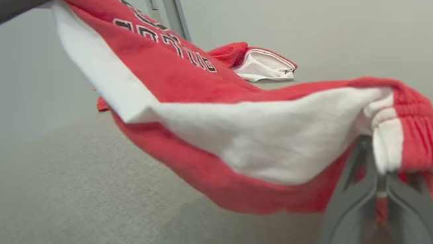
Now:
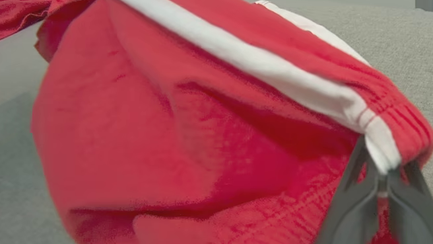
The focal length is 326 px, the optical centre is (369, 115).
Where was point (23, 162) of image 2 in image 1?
[187, 213]
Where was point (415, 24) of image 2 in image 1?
out of view
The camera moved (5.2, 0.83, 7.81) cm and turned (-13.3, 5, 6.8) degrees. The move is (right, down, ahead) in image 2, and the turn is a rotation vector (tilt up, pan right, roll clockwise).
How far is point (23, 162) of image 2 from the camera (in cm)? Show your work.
Same point in image 1: (187, 213)
Lens distortion: too large to triangulate
Depth by eye ≈ 20.6 cm
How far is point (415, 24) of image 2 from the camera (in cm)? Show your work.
Same point in image 1: out of view, so can't triangulate
Depth by eye ≈ 31.7 cm
